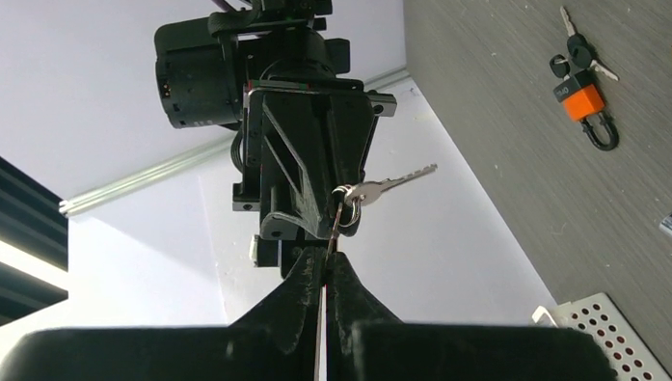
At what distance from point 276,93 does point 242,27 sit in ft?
0.340

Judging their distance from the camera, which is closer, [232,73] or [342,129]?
[342,129]

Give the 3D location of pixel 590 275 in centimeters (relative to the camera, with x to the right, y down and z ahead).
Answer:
(34.4, 11.5, 56.2)

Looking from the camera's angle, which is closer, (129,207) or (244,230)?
(244,230)

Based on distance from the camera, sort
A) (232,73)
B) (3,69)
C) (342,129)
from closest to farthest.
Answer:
1. (342,129)
2. (232,73)
3. (3,69)

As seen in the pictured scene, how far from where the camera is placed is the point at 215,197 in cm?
100.6

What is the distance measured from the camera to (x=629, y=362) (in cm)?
48.9

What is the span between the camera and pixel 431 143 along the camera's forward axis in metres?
0.953

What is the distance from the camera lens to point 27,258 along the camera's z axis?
2.817 m

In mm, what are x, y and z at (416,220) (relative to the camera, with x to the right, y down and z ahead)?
(167, 63, 865)

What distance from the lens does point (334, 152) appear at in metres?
0.169

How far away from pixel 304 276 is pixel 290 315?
2.7cm

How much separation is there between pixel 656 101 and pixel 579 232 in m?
0.233

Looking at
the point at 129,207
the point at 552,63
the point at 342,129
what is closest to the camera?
the point at 342,129

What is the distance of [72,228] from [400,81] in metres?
0.913

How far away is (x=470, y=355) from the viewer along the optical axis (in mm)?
33

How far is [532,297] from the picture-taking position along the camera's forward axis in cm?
74.3

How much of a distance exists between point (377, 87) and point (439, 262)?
1.549ft

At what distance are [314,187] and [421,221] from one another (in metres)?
0.733

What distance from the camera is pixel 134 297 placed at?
91.5cm

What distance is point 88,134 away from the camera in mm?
920

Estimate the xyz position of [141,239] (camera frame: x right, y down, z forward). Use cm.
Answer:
(-46.9, 11.9, 98.6)

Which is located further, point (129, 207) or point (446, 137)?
point (129, 207)
